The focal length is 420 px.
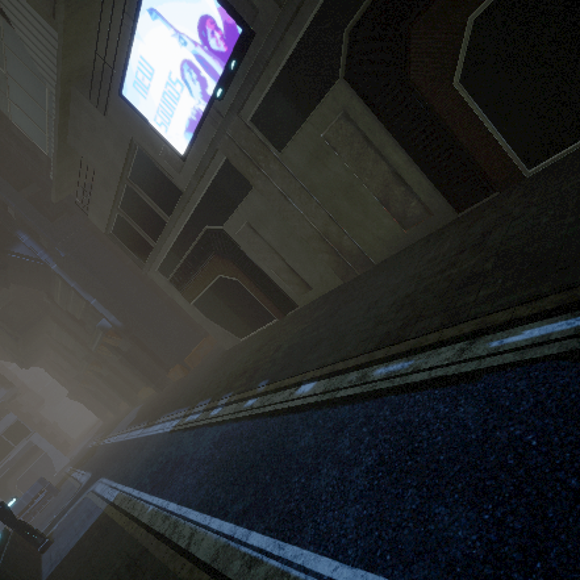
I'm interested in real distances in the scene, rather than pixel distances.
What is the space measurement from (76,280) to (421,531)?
99.2 feet

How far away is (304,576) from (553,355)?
380cm

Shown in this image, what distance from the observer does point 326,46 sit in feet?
33.0

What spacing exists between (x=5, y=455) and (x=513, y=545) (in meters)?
66.2

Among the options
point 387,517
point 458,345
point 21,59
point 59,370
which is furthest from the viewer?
point 59,370

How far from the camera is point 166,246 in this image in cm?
1972

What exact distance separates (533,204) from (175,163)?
11.7 m

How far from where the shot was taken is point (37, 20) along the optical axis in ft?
48.6

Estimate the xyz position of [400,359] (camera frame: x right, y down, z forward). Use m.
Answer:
(1.92, 1.23, 7.29)

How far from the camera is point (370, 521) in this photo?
4656 mm

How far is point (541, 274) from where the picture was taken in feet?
19.6

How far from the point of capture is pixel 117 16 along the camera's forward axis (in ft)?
49.5

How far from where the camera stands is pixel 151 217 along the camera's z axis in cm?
1921

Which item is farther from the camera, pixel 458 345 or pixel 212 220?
pixel 212 220

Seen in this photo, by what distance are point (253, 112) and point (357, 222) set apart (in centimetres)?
428

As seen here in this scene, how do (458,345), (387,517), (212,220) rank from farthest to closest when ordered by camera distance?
(212,220) > (458,345) > (387,517)

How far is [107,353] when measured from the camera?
3464 centimetres

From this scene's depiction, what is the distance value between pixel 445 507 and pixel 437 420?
130 cm

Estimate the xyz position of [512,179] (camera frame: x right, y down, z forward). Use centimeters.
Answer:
(489, -240, 955)

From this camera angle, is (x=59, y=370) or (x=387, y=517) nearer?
(x=387, y=517)

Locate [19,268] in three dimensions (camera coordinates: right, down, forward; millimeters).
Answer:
(-19877, -1456, 30765)

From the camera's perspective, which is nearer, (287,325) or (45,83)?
(287,325)

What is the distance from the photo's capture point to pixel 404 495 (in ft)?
15.1
